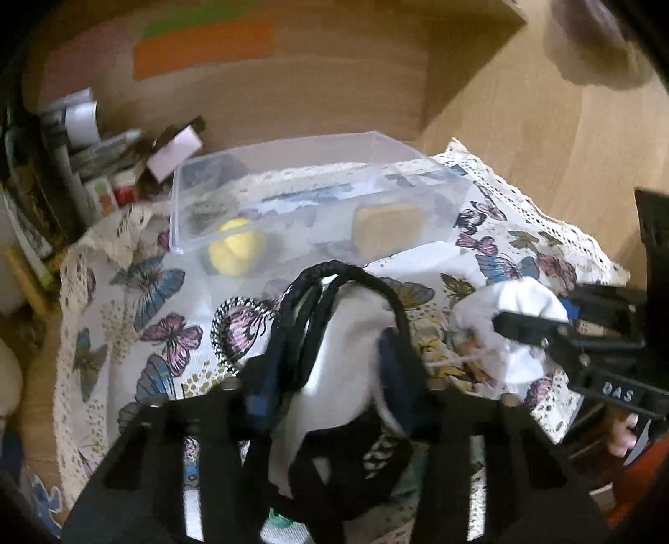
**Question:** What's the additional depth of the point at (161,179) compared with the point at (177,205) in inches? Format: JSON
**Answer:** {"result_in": 3.6}

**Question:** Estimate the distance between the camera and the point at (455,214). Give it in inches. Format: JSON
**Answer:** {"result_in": 9.5}

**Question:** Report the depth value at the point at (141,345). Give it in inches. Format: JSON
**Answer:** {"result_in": 5.6}

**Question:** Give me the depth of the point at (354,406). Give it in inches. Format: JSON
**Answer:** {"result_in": 3.5}

